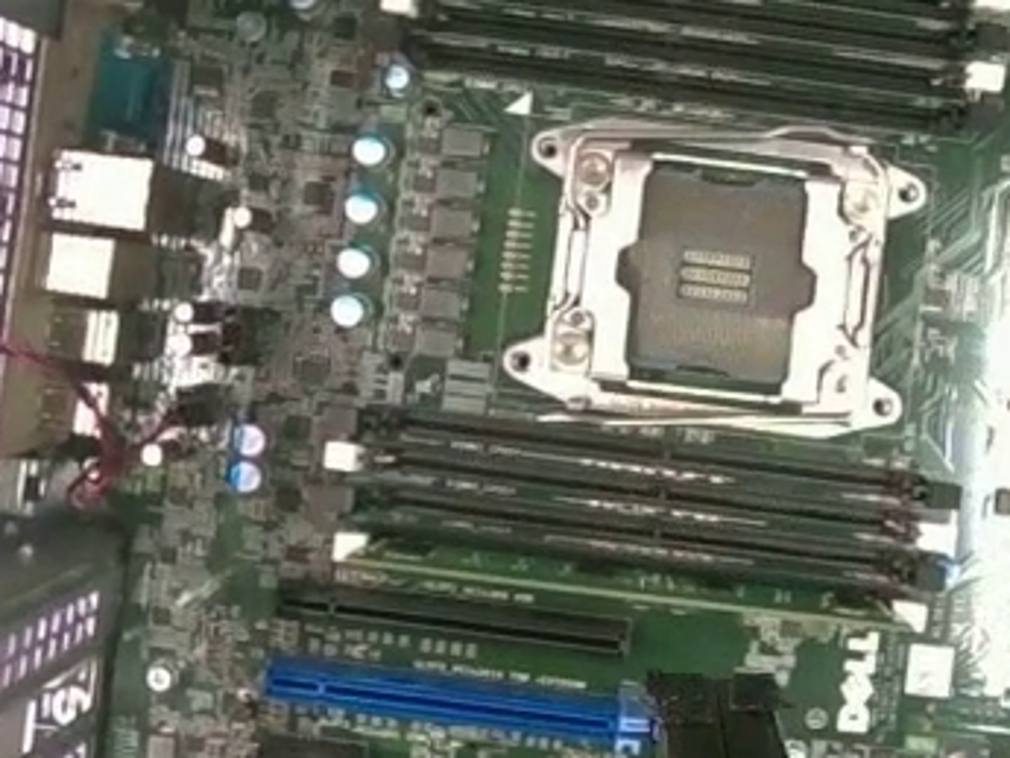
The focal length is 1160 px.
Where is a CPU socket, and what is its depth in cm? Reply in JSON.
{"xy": [715, 261], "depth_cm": 30.0}
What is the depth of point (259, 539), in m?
0.300
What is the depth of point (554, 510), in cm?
29.8
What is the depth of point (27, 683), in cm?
25.5
